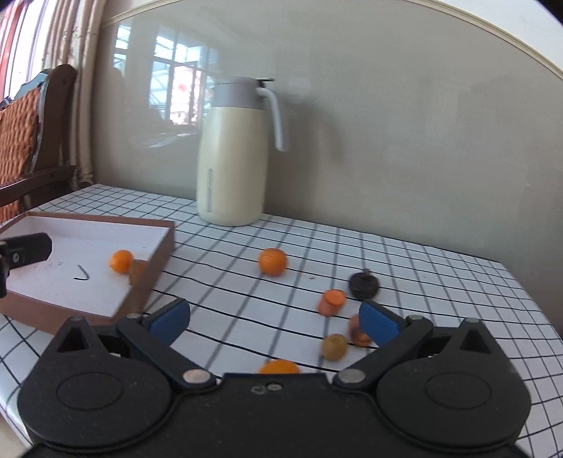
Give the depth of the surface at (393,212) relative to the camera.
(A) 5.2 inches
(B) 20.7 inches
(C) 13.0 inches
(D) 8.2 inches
B
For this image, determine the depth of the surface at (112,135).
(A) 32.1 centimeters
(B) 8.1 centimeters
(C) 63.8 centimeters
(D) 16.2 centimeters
C
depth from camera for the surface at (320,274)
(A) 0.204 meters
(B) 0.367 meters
B
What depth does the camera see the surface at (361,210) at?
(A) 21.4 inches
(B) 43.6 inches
A
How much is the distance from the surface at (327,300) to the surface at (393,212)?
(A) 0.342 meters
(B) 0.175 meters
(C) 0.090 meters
A
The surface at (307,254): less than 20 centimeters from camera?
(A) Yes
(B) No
B
